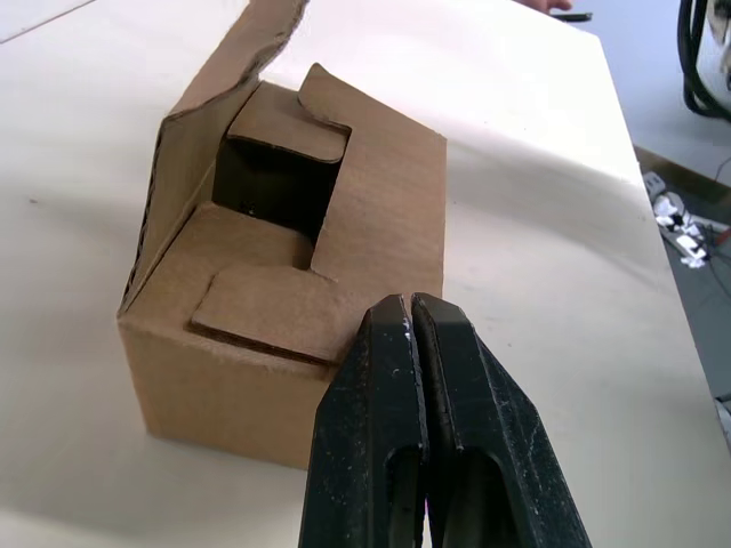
Which sits in front relative to the camera, the spot at pixel (441, 404) or the spot at pixel (645, 297)?
Answer:
The spot at pixel (441, 404).
Estimate depth: the spot at pixel (528, 233). [mm] Roughly is fine. Say it as you would aloud.
Answer:
Two hundred forty-eight millimetres.
What's the camera's distance to the spot at pixel (636, 304)? [mm] Roughly is fine. Say it as you would aloud.
Answer:
Two hundred thirty-five millimetres.
What depth would a depth sensor at the camera report for the spot at pixel (287, 262)? [mm] Roughly is fine. Say it as you would aloud.
Answer:
One hundred two millimetres.
In this picture, how far from the camera is the spot at pixel (668, 357)? [mm] Roughly is fine. Say it as you would aloud.
Answer:
Two hundred fifteen millimetres.
How distant is the spot at pixel (636, 304) from the spot at pixel (186, 412)? [mm] Roughly is fine. Say it as you would aloud.
Answer:
Two hundred twenty-five millimetres.
